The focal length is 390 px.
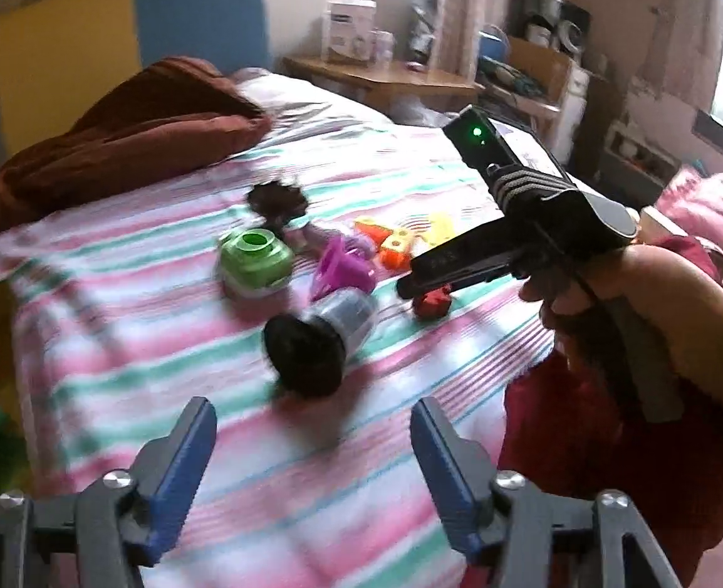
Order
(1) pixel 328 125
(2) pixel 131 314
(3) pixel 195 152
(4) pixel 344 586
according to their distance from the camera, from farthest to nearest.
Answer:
(1) pixel 328 125, (3) pixel 195 152, (2) pixel 131 314, (4) pixel 344 586

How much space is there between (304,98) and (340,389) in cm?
64.2

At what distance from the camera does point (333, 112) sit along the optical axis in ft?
2.22

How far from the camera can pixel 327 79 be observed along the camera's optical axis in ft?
3.52

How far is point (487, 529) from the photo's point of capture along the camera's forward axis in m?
0.07

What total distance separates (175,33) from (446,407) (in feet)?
3.32

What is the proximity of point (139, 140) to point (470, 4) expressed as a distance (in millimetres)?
1582

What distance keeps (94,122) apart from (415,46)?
138.4cm

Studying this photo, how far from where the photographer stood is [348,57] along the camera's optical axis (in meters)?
1.12

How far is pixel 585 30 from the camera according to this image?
1860 millimetres

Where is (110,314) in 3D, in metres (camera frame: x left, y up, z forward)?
(0.193, -0.016, 0.252)

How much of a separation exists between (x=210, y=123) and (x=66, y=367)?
0.36 metres

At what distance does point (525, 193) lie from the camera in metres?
0.18

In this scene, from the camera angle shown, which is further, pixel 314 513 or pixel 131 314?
pixel 131 314

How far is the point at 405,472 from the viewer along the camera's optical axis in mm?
204

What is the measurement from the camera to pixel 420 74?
3.778ft

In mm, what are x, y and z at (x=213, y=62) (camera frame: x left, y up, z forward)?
(367, 612, 822)

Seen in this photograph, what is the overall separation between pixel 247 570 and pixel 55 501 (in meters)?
0.12

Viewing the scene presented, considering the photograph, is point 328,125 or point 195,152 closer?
point 195,152

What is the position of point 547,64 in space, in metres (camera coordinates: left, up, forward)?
(-1.079, 1.258, 1.686)

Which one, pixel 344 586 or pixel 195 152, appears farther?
pixel 195 152

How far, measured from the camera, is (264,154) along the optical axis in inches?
20.33

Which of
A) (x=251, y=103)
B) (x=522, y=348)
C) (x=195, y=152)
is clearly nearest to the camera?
(x=522, y=348)
